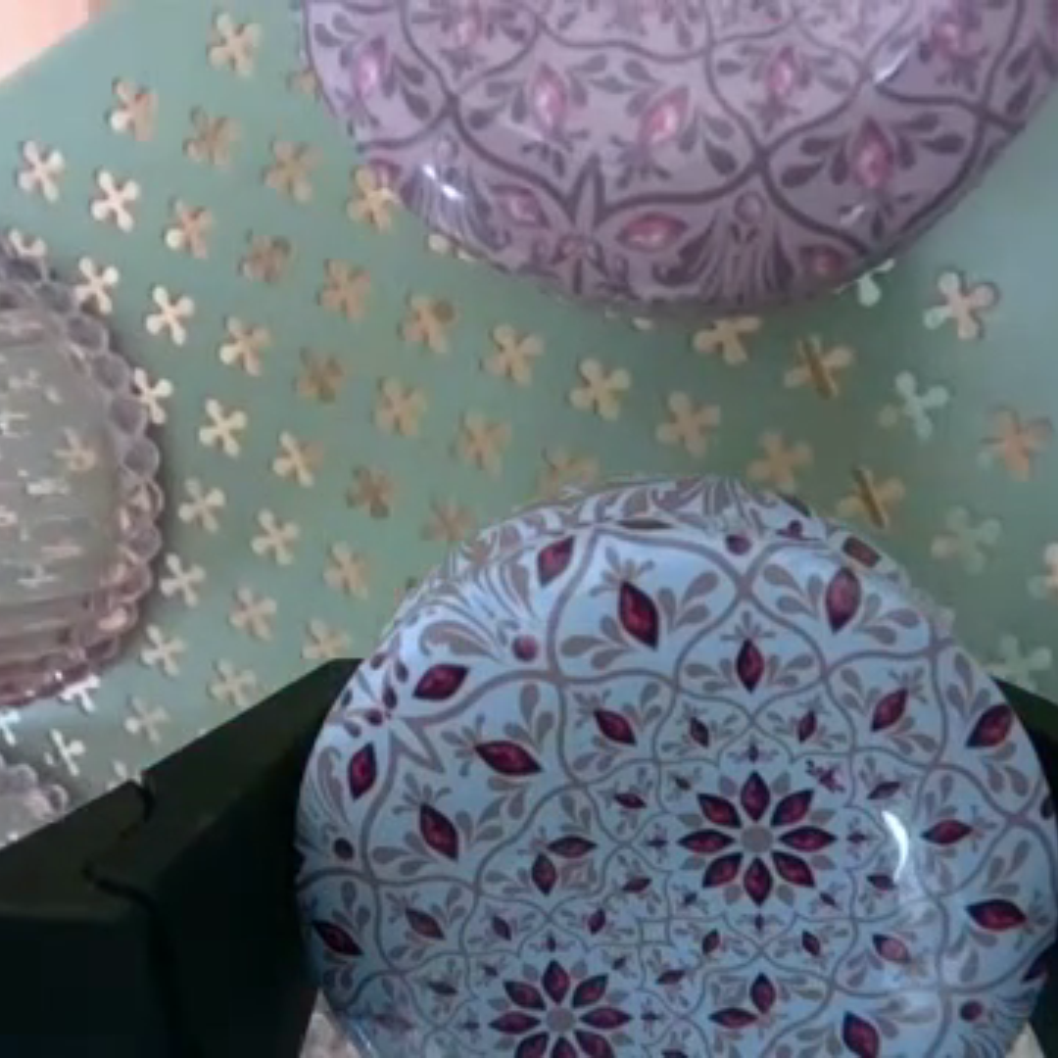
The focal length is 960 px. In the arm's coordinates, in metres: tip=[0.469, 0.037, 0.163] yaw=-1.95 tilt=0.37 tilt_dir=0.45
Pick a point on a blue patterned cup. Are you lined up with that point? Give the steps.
Blue patterned cup: pixel (683, 792)
Where the gripper would land: (654, 705)
Offset right in the image: about 0.008 m
Offset up in the image: about 0.003 m
Image right, in the arm's axes = (cos(yaw), sin(yaw)) = (cos(-1.95), sin(-1.95)) = (-0.370, -0.929)
Image up, in the arm's axes = (-sin(yaw), cos(yaw)) = (0.929, -0.370)
Move = offset right * image right + offset up * image up = 0.008 * (-0.370, -0.929) + 0.003 * (0.929, -0.370) = (0.000, -0.009) m
New position = tip + move = (0.469, 0.037) + (0.000, -0.009) = (0.469, 0.028) m
Length of the move = sqrt(0.000^2 + (-0.009)^2) = 0.009 m
Lined up (within 0.02 m)? 0.009 < 0.02, so yes
